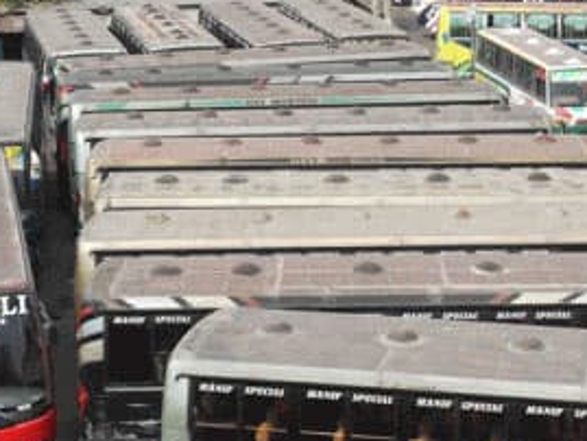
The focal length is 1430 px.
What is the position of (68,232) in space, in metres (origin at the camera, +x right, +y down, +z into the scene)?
(-3.83, 0.20, 24.91)

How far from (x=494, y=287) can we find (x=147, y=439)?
11.6 feet

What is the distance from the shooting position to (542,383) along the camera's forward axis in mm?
10769

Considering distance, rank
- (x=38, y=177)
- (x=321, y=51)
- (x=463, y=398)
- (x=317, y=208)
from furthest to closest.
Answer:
1. (x=321, y=51)
2. (x=38, y=177)
3. (x=317, y=208)
4. (x=463, y=398)

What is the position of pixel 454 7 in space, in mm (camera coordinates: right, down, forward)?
(4340, -5725, 38199)

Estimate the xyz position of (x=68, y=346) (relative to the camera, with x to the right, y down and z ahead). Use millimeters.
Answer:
(-2935, 1642, 19132)

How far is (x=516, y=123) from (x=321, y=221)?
20.8 feet

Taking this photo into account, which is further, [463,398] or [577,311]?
[577,311]

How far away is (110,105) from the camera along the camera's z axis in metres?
23.2

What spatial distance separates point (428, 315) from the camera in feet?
44.1

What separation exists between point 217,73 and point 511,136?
777 cm

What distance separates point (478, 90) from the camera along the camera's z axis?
2434 cm

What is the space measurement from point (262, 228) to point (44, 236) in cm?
900

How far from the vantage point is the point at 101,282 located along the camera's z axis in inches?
533

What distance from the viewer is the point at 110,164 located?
63.2 feet

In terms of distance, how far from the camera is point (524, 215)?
16.2 m

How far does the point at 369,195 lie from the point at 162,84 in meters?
8.83

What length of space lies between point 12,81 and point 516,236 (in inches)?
496

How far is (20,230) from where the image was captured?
16.3 metres

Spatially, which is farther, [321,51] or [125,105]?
[321,51]

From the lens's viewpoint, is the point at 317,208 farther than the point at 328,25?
No

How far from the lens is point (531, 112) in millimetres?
21947

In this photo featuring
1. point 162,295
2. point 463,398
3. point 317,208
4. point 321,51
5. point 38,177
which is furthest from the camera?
point 321,51
